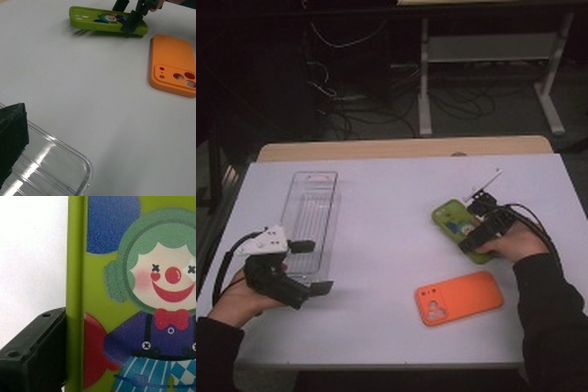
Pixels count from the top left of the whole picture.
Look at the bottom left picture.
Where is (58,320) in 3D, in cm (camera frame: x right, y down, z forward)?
(-1.1, 0.7, 7.3)

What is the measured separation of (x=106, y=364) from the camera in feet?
0.235

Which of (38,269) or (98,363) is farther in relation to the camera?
(38,269)

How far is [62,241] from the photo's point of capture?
0.110m

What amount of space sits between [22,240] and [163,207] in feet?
0.220

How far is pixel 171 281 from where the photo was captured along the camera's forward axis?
0.225 feet

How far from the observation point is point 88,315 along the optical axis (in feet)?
0.239

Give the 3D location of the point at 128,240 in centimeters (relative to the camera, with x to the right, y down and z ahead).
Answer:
(0.9, -1.5, 7.1)

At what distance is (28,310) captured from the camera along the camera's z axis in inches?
4.37

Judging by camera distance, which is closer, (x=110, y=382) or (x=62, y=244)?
(x=110, y=382)

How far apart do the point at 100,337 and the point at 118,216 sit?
0.035 metres

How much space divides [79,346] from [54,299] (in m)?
0.040

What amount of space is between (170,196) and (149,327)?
0.038 m

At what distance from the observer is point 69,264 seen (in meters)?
0.075

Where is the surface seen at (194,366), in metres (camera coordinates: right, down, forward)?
(0.027, 0.020, 0.066)

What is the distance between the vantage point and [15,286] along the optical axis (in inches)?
4.47

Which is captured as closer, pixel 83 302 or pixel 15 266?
pixel 83 302

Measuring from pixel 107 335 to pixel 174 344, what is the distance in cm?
1.9

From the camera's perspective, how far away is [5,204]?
0.118m

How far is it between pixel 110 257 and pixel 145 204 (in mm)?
18

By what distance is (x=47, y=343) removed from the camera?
0.212 feet
